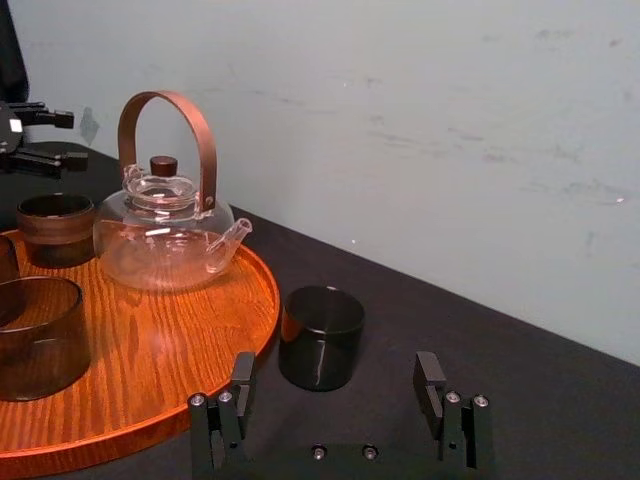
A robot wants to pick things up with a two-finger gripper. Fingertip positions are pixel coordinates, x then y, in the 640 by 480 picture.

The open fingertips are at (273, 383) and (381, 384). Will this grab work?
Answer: No

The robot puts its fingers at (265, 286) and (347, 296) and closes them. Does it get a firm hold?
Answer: No

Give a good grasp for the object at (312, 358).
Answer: [[268, 327], [371, 346]]

